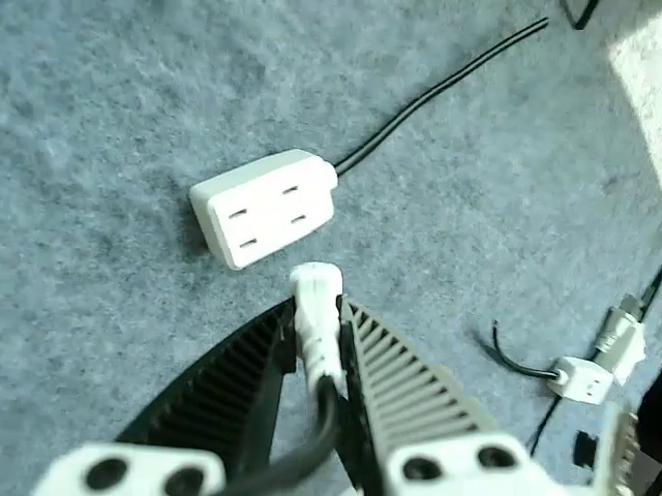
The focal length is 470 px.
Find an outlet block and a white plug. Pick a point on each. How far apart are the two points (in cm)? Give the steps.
Outlet block: at (264, 207), depth: about 17.6 cm
White plug: at (312, 287), depth: about 13.4 cm
Gap across the image: about 3.4 cm
Depth gap = 17.6 - 13.4 = 4.2 cm
Straight-line distance = sqrt(gap across the image^2 + depth gap^2) = sqrt(3.4^2 + 4.2^2) = 5.4 cm
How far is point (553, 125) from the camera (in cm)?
32.3
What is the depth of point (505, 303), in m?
0.352
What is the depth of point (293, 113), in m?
0.203
